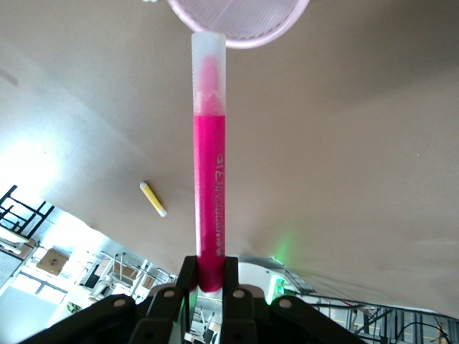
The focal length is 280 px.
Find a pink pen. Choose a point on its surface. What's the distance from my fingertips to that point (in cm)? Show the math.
Where the fingertips would meet: pixel (213, 274), depth ≈ 16.4 cm
Pink pen: pixel (208, 44), depth ≈ 10.8 cm
Forward = object depth − fingertip depth = 10.8 − 16.4 = -5.6 cm
Right of the fingertips ≈ 0.2 cm
Down from the fingertips ≈ -11.0 cm
Straight-line distance = √(forward² + right² + down²) = √((-5.6)² + 0.2² + (-11.0)²) = 12.3 cm
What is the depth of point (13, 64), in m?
0.448
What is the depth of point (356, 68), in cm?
25.9
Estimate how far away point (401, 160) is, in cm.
32.4
